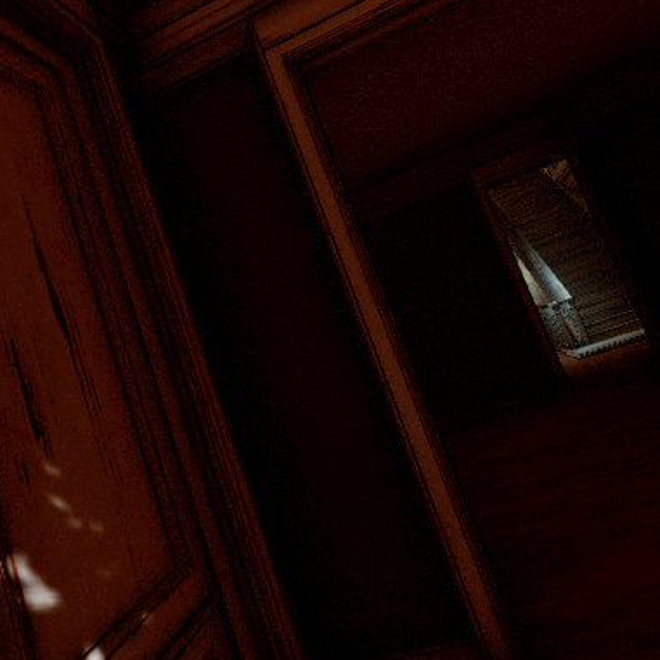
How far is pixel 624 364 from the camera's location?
28.5ft

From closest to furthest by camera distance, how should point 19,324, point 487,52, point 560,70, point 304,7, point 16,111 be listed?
point 19,324
point 16,111
point 304,7
point 487,52
point 560,70

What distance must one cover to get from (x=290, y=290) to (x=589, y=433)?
4.16m

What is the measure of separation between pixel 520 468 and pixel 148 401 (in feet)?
14.3

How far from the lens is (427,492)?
2.80m

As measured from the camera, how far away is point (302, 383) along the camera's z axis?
2.97 m

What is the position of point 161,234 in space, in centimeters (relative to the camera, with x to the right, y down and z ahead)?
(-74, -42, 232)

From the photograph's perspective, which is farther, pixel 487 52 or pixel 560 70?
pixel 560 70

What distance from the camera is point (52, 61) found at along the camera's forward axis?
6.77ft

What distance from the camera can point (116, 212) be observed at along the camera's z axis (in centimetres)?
218

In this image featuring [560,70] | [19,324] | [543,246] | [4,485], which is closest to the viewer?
[4,485]

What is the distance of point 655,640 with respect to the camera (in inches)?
104

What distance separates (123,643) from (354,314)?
5.74 ft

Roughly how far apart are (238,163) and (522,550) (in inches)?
119

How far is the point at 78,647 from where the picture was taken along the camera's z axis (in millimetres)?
1402

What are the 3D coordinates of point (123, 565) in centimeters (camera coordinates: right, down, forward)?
(-62, 69, 165)

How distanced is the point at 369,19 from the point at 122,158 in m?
1.51

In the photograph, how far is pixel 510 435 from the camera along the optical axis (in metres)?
6.83

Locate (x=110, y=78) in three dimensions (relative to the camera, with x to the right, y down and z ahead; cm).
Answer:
(-100, -115, 233)

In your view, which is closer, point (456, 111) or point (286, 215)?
point (286, 215)

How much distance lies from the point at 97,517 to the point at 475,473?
15.6ft

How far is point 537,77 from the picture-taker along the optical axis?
670 centimetres

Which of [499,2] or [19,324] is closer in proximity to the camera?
[19,324]
